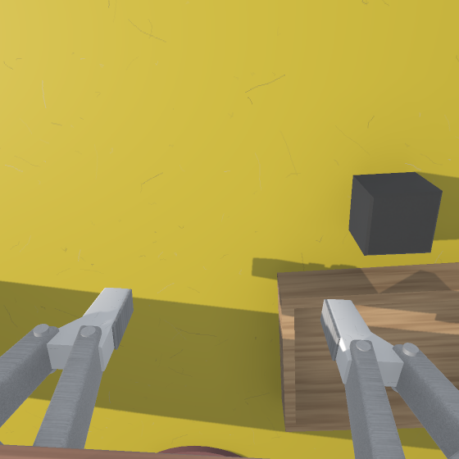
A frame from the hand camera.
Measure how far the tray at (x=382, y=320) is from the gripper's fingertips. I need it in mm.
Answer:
98 mm.
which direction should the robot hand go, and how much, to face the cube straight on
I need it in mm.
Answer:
Right 65 mm; up 34 mm.
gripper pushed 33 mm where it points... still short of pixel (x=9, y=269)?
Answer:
Yes.
